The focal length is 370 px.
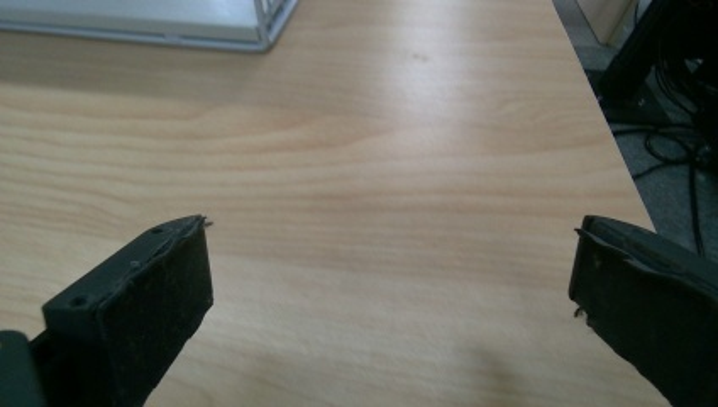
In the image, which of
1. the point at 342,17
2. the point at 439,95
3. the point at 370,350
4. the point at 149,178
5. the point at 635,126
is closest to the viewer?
the point at 370,350

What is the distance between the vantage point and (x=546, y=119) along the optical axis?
0.184 metres

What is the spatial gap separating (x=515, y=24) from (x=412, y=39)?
0.239 feet

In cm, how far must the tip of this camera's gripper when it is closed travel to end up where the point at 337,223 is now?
3.8

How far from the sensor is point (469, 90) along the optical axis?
19.9 cm

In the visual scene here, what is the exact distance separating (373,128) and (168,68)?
129mm

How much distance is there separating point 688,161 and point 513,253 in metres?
1.327

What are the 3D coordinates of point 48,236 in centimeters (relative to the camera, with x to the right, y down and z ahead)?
(-12.2, 1.3, 14.4)

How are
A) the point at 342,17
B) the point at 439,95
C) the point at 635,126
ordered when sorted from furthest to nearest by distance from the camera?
the point at 635,126
the point at 342,17
the point at 439,95

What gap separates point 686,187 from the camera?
1025 millimetres

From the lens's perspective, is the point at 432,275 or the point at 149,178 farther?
the point at 149,178

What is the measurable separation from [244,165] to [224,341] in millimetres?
78

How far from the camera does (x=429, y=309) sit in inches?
4.91

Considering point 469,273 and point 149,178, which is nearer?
point 469,273

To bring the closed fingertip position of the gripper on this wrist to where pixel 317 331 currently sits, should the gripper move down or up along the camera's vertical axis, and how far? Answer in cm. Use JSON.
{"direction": "down", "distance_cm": 3.6}

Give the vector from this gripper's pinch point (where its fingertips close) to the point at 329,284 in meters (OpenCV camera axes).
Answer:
(-0.019, 0.022, 0.018)

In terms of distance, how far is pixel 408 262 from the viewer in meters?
0.136

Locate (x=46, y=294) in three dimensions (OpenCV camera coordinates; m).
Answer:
(-0.110, 0.032, 0.129)

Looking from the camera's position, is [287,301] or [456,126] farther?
[456,126]

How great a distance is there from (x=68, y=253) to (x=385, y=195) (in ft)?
0.409

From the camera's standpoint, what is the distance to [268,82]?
0.671 feet

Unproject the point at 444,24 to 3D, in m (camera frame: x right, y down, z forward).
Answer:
(0.057, -0.118, 0.243)

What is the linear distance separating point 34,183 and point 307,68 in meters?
0.142

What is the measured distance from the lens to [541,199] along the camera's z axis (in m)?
0.153

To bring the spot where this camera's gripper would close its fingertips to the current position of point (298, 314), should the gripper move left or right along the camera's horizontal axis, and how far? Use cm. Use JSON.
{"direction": "left", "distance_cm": 2.9}

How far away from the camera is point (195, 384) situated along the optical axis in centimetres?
11.1

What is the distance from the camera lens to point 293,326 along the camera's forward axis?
0.122 meters
